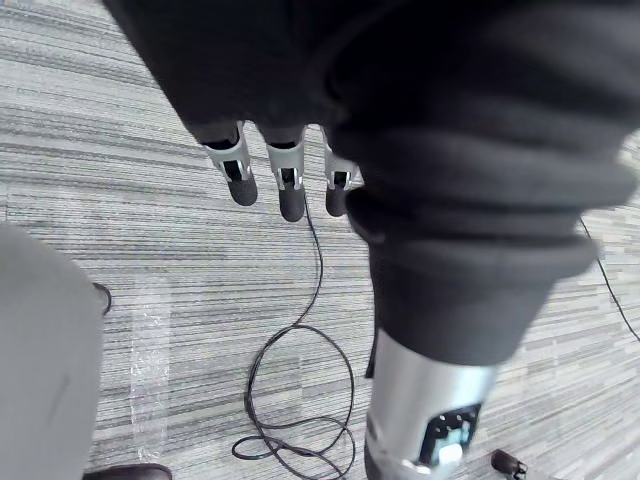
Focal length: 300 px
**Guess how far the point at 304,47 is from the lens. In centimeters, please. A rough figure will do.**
Maybe 6 cm.

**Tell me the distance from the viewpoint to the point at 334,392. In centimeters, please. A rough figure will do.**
68 cm from the camera.

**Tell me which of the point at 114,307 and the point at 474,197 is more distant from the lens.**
The more distant is the point at 114,307.

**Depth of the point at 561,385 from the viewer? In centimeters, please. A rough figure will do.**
Close to 105 cm.

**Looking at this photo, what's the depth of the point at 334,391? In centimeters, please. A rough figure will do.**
Looks like 68 cm.

